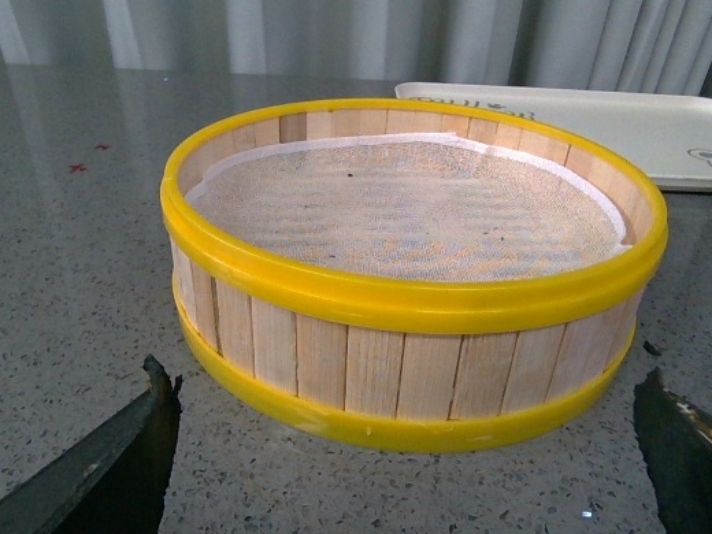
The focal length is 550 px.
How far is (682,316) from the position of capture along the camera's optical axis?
0.277m

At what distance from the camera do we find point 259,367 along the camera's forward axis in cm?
19.4

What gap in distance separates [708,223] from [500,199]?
0.568 ft

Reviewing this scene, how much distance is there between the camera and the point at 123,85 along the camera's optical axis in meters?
0.637

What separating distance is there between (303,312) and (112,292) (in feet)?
0.471

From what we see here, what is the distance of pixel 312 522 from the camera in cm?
16.6

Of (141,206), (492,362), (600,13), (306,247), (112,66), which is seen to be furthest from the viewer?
(112,66)

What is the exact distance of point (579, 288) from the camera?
0.172m

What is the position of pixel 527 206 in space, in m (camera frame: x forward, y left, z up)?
(0.309, -0.097, 0.034)

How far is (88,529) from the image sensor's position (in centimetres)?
6.9

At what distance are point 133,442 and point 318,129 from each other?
284mm

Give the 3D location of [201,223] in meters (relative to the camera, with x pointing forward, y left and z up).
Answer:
(0.191, 0.054, 0.015)

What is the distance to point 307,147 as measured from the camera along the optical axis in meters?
0.340

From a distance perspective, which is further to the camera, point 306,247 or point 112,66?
point 112,66

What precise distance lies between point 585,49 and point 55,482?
0.752 m

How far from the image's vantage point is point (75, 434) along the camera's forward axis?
0.623ft

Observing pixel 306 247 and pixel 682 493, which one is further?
pixel 306 247

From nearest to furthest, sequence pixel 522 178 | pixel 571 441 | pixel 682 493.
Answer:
1. pixel 682 493
2. pixel 571 441
3. pixel 522 178

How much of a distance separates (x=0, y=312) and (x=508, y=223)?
0.831 ft

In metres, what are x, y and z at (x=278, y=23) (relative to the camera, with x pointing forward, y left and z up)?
(0.688, 0.096, 0.303)

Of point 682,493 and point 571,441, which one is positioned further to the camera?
point 571,441

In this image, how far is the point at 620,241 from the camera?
24.4 centimetres

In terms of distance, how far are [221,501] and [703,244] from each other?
333mm
